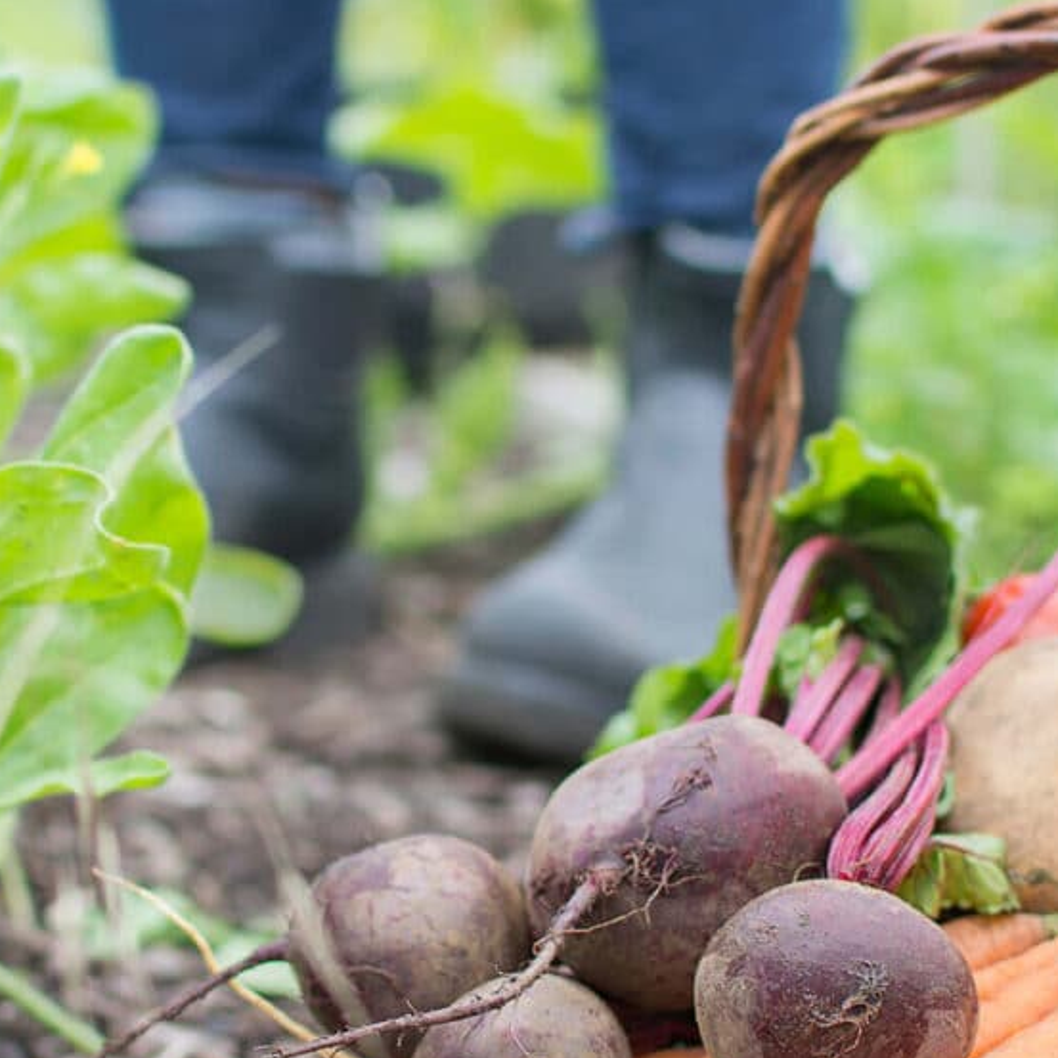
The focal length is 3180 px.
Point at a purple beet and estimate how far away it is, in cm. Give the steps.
Position in the image: (831, 1009)
Opposite edges: (701, 1030), (974, 982)
Apparent span = sqrt((974 - 701)^2 + (1030 - 982)^2) = 277 px
True span ≈ 6.7 cm
Depth = focal length * true span / apparent span = 3180 * 6.7 / 277 = 76.9 cm
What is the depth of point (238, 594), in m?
1.193
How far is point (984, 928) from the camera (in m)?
0.865
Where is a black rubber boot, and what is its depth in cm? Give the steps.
Position in the image: (636, 523)
Opposite edges: (517, 754), (815, 268)
Apparent span = sqrt((815 - 517)^2 + (754 - 268)^2) = 570 px
True span ≈ 22.5 cm
Depth = focal length * true span / apparent span = 3180 * 22.5 / 570 = 125.5 cm
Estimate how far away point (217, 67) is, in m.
1.386
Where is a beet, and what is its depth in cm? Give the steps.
Position in the image: (676, 848)
Opposite edges: (563, 938), (806, 747)
Apparent span = sqrt((806 - 563)^2 + (938 - 747)^2) = 309 px
True span ≈ 7.9 cm
Depth = focal length * true span / apparent span = 3180 * 7.9 / 309 = 81.3 cm
